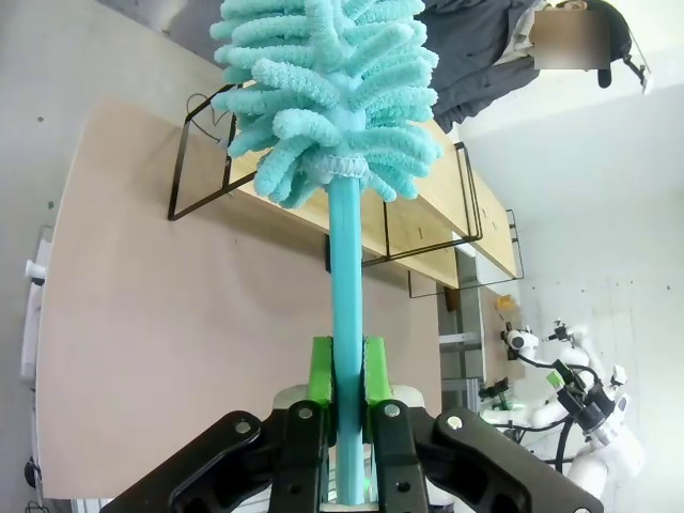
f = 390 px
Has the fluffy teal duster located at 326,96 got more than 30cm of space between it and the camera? No.
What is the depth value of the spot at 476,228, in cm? The camera is 69.7cm from the spot at 476,228.
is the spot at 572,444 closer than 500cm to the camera Yes.
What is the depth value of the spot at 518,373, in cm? Estimated at 262.6cm.
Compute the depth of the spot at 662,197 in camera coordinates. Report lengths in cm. The spot at 662,197 sits about 275.2cm away.
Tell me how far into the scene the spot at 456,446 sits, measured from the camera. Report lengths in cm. Close to 9.5cm.
